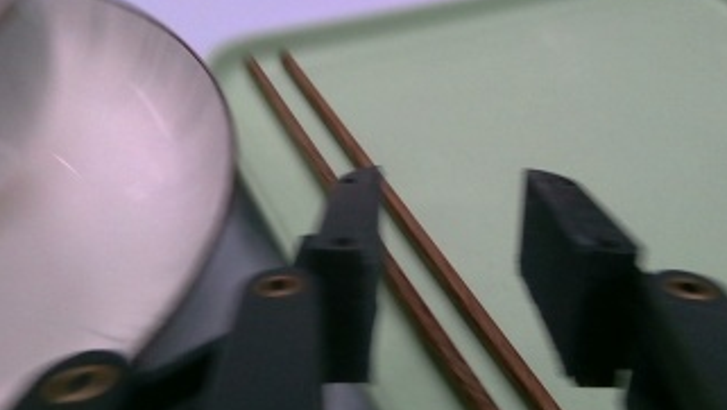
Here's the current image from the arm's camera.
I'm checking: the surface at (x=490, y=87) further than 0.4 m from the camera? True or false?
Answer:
False.
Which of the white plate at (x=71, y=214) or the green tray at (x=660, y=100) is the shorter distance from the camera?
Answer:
white plate
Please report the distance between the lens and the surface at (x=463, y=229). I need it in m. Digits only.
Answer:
0.178
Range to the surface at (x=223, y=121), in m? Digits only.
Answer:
0.156
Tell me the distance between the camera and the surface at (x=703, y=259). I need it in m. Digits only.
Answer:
0.186
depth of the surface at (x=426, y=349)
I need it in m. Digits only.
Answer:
0.149
